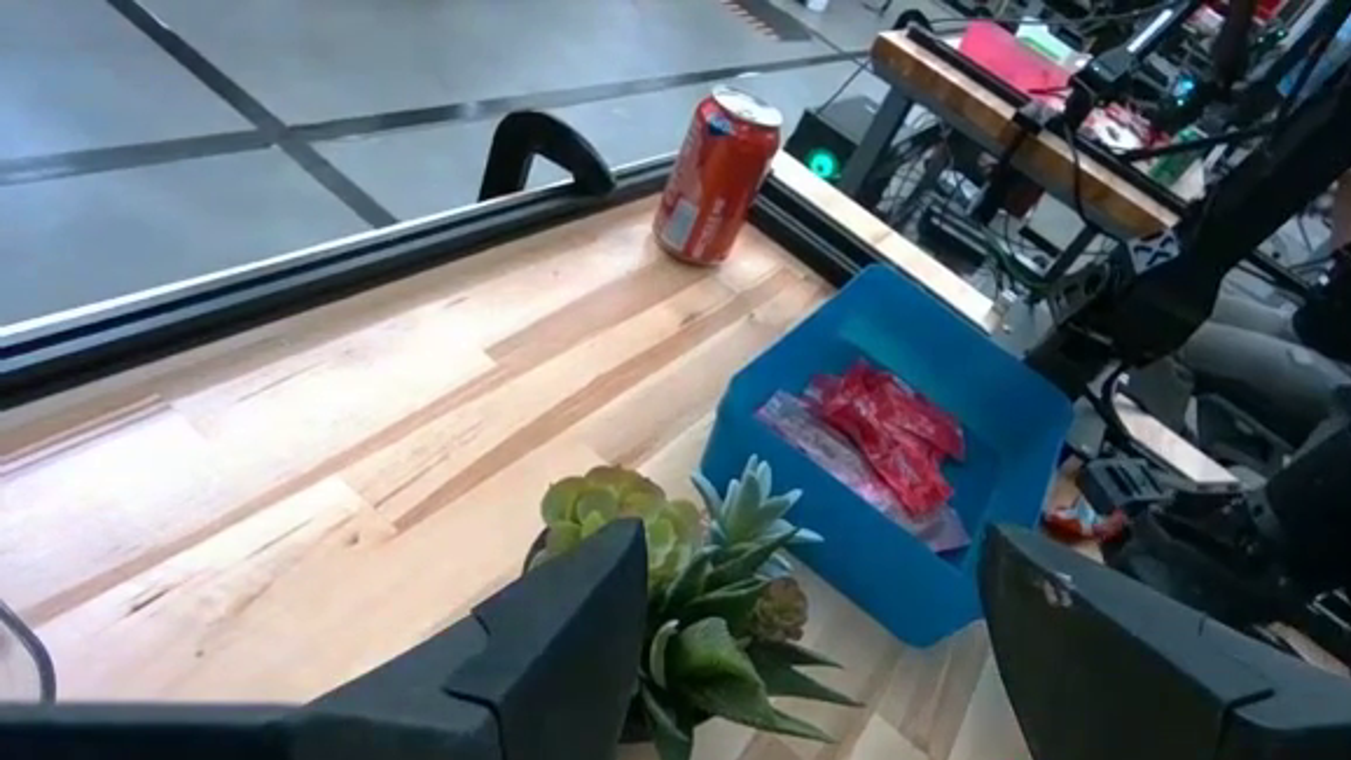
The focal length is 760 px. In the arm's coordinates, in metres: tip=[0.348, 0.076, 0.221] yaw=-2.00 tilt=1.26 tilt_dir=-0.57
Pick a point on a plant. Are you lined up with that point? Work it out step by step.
Plant: at (679, 583)
Where the gripper would land if lowered vertically: below the picture
Gap right in the picture ≈ 0.020 m
Gap up in the picture ≈ 0.099 m
Picture right, in the arm's axes = (cos(yaw), sin(yaw)) = (cos(-2.00), sin(-2.00)) = (-0.416, -0.909)
Picture up, in the arm's axes = (-sin(yaw), cos(yaw)) = (0.909, -0.416)
Move = gap right × picture right + gap up × picture up = 0.020 × (-0.416, -0.909) + 0.099 × (0.909, -0.416) = (0.082, -0.059) m
Goal = tip + move = (0.348, 0.076) + (0.082, -0.059) = (0.430, 0.017) m
Distance to move = √(0.082² + (-0.059)²) = 0.101 m
Lined up (within 0.02 m)? 0.101 ≥ 0.02, so no
